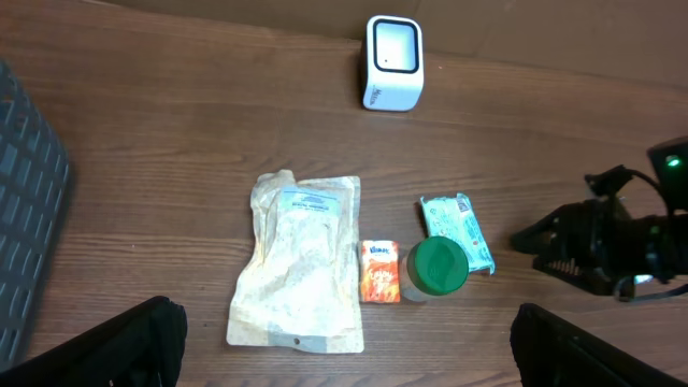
To avoid crossing, the arm entering from the image's left edge should take which object, the pale pouch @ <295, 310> or the bottle @ <433, 268>? Format: JSON -> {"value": "the pale pouch"}
Claim one: the pale pouch sits left of the bottle @ <433, 268>. Claim two: the pale pouch sits right of the bottle @ <433, 268>. Which claim is false, the second claim or the first claim? Format: JSON -> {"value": "the second claim"}
